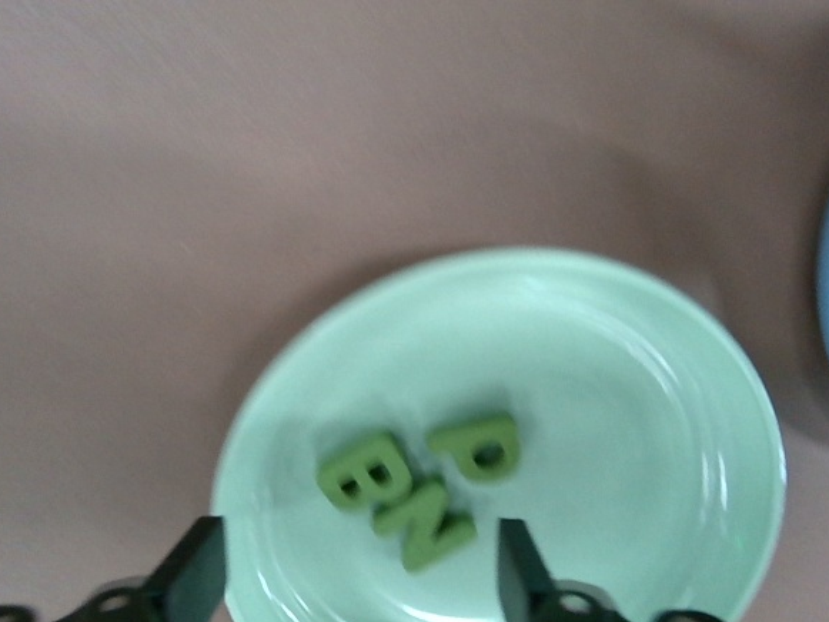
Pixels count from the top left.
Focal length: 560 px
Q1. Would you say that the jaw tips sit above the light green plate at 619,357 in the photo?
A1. No.

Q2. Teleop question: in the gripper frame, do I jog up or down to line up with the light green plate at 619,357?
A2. Up.

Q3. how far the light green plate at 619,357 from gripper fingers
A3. About 10.9 centimeters.

